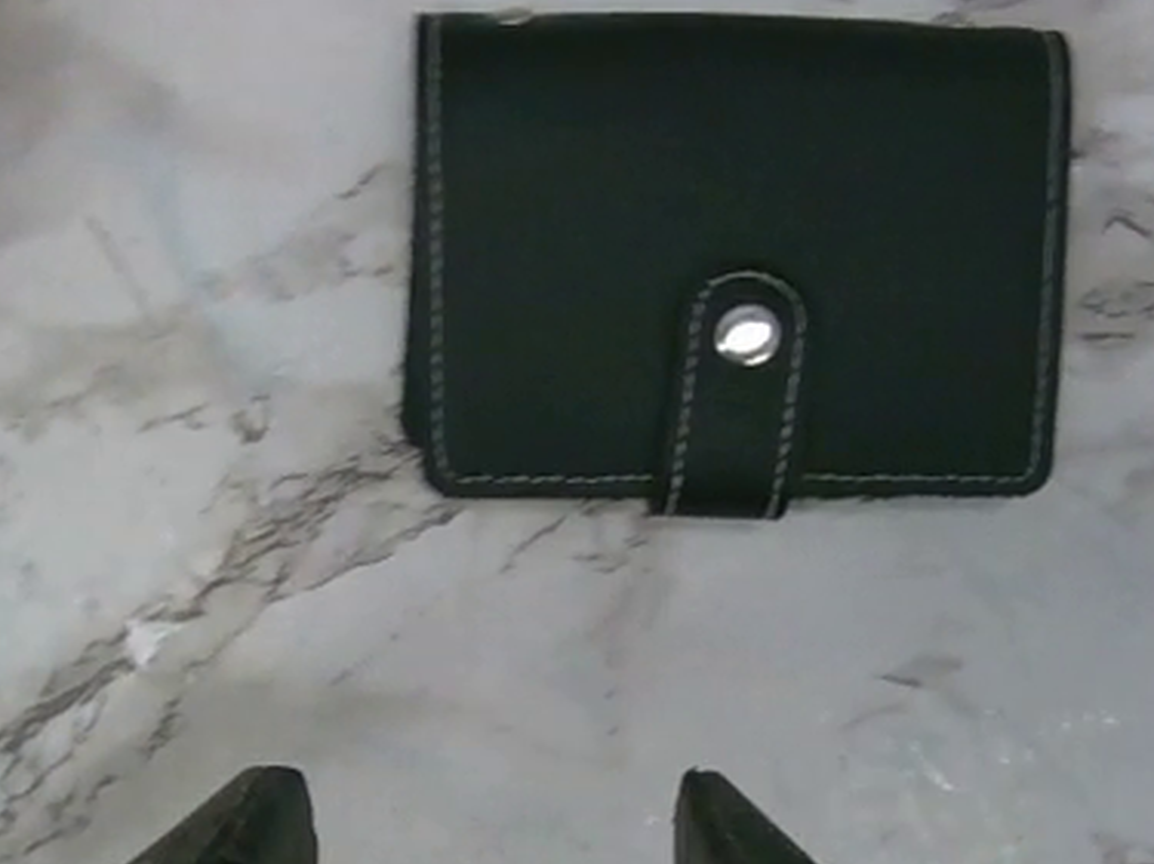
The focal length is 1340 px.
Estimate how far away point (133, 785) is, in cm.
23.6
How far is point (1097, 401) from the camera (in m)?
0.23
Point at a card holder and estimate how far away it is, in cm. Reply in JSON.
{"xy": [733, 330], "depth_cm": 20.9}
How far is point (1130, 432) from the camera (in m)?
0.23
